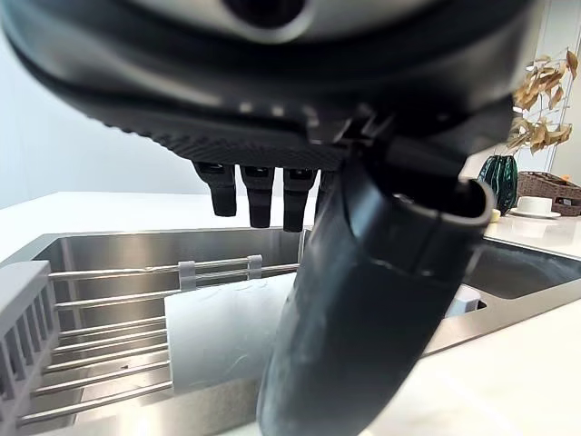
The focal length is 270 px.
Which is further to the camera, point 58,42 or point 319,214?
point 319,214

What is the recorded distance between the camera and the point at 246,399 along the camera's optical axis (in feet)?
0.388

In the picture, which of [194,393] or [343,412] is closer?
[343,412]

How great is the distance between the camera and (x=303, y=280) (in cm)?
6.9

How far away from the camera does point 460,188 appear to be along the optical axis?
0.058 metres

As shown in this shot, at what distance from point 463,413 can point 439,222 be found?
0.526ft

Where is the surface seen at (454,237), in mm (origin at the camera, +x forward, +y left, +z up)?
(49, -27, -2)

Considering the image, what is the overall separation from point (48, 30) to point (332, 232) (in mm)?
58

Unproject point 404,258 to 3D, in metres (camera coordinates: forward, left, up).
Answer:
(0.051, -0.019, -0.006)

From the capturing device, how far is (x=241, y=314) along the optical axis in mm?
177

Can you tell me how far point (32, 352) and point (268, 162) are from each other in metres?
0.180

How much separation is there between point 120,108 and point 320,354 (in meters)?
0.067

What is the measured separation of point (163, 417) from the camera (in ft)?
0.360

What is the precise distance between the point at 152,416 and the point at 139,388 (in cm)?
4.1

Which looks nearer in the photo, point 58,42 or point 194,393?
point 58,42

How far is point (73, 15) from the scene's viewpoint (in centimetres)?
3.9

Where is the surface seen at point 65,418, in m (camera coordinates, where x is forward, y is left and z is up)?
(0.134, 0.118, -0.094)

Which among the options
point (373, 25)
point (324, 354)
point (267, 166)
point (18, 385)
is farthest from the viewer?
point (18, 385)

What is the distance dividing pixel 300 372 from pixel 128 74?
7.3 centimetres

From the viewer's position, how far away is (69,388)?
15.5cm

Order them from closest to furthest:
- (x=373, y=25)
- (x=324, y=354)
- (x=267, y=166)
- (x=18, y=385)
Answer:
1. (x=373, y=25)
2. (x=324, y=354)
3. (x=267, y=166)
4. (x=18, y=385)

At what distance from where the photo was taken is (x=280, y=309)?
18.5cm

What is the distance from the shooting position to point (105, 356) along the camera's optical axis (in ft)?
0.609
